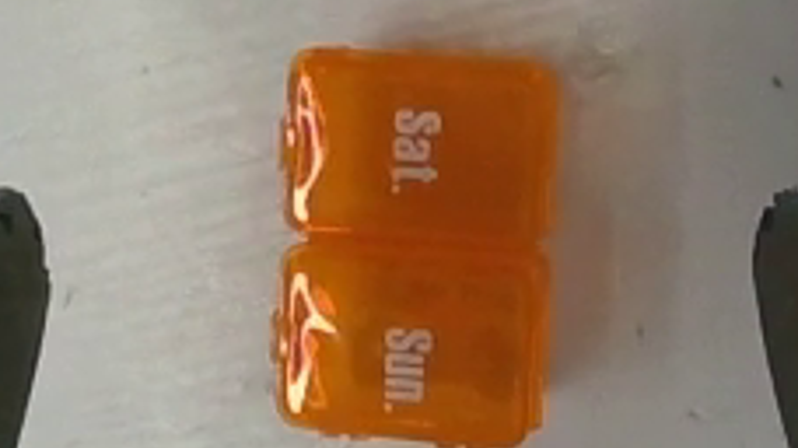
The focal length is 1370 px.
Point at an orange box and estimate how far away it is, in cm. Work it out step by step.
Pixel: (404, 344)
Edge pixels: (274, 331), (542, 355)
Span in the image = sqrt((542 - 274)**2 + (355 - 331)**2) = 269 px
Physical span ~ 4.0 cm
Distance = focal length * physical span / span in the image = 1370 * 4.0 / 269 = 20.4 cm
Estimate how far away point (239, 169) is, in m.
0.229
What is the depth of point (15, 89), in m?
0.237
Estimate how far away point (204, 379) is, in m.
0.232
